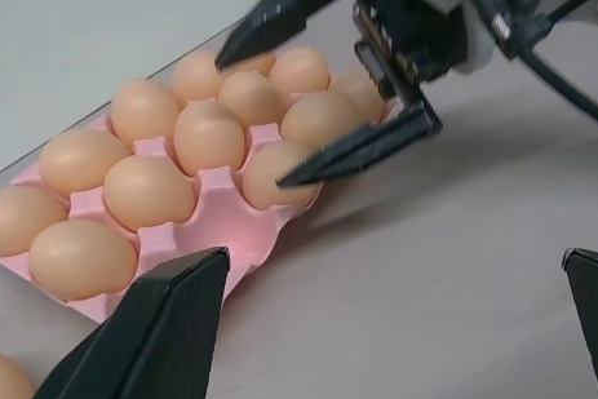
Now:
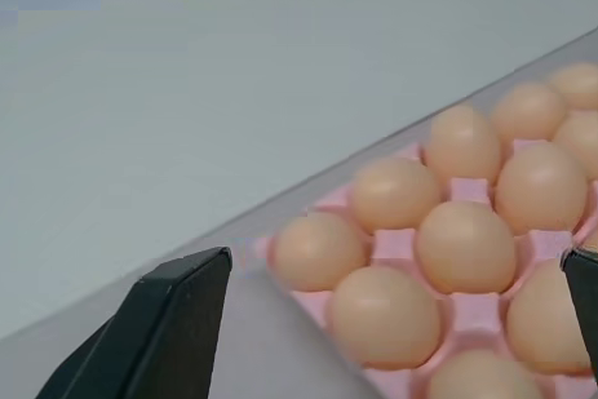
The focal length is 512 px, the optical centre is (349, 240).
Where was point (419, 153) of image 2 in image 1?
[107, 123]
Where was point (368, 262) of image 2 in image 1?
[64, 220]
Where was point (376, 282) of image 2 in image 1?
[66, 232]
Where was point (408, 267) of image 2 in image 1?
[101, 217]
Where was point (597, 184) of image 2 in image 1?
[251, 127]
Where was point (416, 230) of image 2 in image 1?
[103, 187]
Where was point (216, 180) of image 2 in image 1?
out of view
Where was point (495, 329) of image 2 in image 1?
[172, 248]
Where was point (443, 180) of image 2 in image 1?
[130, 143]
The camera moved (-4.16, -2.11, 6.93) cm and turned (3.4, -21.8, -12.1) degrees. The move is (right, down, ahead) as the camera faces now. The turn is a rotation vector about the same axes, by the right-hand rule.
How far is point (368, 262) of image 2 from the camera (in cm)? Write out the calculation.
Same point in image 1: (64, 220)
Lens distortion: small
Corrected for the turn = (64, 220) rotated by (-3.4, 21.8, 12.1) degrees = (289, 218)
Disparity in x = 289 - 368 = -79 px
Pixels from centre = 289 - 349 = -60 px
Depth = (focal length * move right - pixels from centre * move ahead) / disparity = (512 * (-4.16) - (-60) * 6.93) / (-79) = (-2129.92 - (-415.8)) / (-79) = -1714.12 / (-79) = 21.7 cm
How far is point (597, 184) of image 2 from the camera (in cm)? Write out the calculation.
Same point in image 1: (251, 127)
Lens distortion: small
Corrected for the turn = (251, 127) rotated by (-3.4, 21.8, 12.1) degrees = (470, 161)
Disparity in x = 470 - 597 = -127 px
Pixels from centre = 470 - 349 = 121 px
Depth = (focal length * move right - pixels from centre * move ahead) / disparity = (512 * (-4.16) - 121 * 6.93) / (-127) = (-2129.92 - 838.53) / (-127) = -2968.45 / (-127) = 23.4 cm
